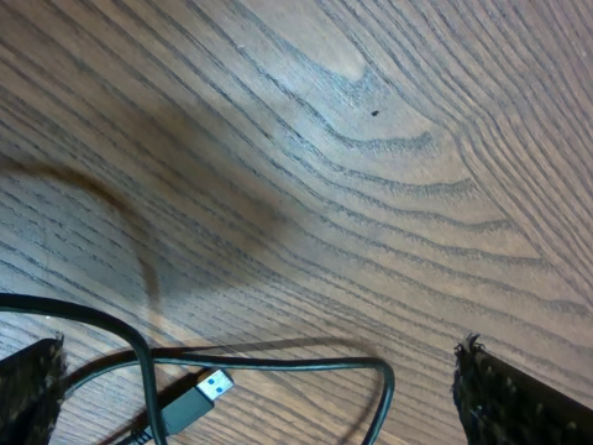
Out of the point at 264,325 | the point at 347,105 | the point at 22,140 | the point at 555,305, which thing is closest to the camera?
the point at 22,140

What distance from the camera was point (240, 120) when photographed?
0.14 meters

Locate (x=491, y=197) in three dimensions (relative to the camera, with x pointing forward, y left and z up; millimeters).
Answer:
(179, -84, 11)

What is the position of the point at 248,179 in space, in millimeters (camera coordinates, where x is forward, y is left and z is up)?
(147, 18, 16)

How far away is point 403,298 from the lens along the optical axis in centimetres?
18.6

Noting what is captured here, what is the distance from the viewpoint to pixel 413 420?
219 millimetres

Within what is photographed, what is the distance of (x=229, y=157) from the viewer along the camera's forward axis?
14.2 cm

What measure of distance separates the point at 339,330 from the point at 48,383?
12.4 centimetres

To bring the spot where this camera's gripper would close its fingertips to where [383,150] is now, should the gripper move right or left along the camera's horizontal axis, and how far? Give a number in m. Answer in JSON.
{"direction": "right", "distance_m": 0.042}

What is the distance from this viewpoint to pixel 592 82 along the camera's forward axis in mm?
173

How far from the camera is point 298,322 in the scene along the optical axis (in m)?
0.17

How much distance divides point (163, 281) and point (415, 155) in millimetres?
110

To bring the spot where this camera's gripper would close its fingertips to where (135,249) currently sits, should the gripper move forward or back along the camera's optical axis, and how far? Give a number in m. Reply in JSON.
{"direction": "forward", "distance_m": 0.049}

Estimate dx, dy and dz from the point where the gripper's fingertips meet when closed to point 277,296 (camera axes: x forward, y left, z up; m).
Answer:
(0.073, 0.000, 0.003)

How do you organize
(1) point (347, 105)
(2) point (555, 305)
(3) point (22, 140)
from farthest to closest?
(2) point (555, 305) → (1) point (347, 105) → (3) point (22, 140)

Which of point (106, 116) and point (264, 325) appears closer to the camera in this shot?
point (106, 116)

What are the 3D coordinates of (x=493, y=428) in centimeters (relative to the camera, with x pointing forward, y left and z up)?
(8.5, -4.0, -4.2)

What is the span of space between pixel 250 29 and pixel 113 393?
15.2cm

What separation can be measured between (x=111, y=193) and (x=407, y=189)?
0.11 meters

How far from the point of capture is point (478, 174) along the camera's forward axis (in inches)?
6.83

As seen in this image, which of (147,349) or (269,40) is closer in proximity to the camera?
(269,40)

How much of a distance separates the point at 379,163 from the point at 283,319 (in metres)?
0.08

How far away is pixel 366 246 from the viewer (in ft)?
0.56

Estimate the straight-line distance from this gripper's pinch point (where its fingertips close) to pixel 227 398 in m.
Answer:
0.10

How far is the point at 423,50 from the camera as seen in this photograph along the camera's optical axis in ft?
0.48

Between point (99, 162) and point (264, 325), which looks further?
point (264, 325)

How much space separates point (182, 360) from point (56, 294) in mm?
56
